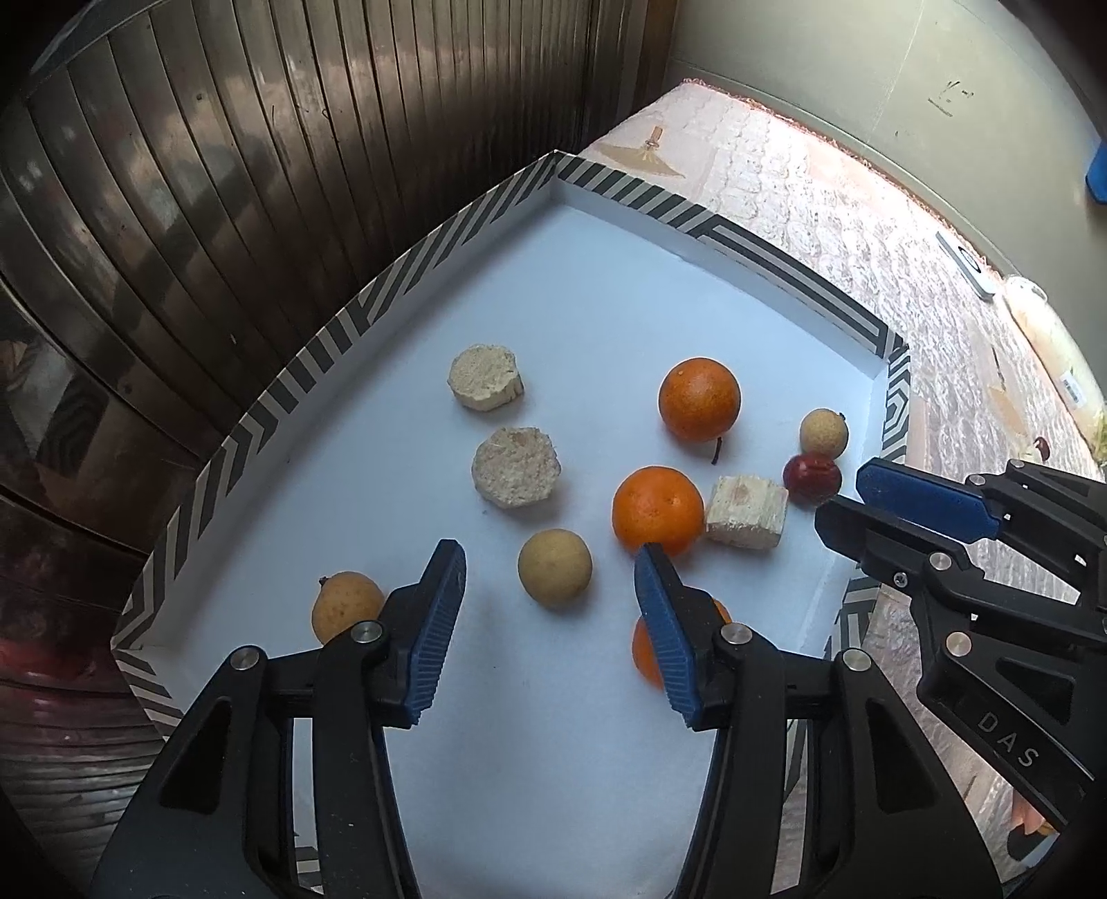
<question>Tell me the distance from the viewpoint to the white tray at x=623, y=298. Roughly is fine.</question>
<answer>0.20 meters</answer>
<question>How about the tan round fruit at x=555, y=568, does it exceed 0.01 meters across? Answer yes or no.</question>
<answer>yes</answer>
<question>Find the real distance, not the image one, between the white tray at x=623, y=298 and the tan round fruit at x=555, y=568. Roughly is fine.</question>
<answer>0.14 meters</answer>
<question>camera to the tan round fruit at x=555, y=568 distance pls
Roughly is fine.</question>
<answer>0.13 meters</answer>
